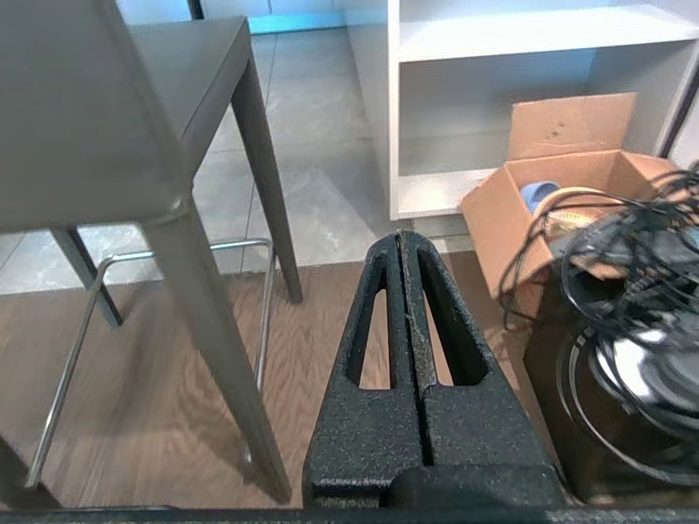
Less than 20 centimetres between the lens and the black box at (607, 412)?
No
Less than 40 centimetres between the lens and the open cardboard box at (550, 181)?
No
Less than 300 centimetres between the lens and the white open shelves at (534, 88)?
Yes
Less than 200 centimetres between the lens and pixel (477, 152)?
Yes
Less than 40 centimetres between the lens and pixel (141, 346)?
No
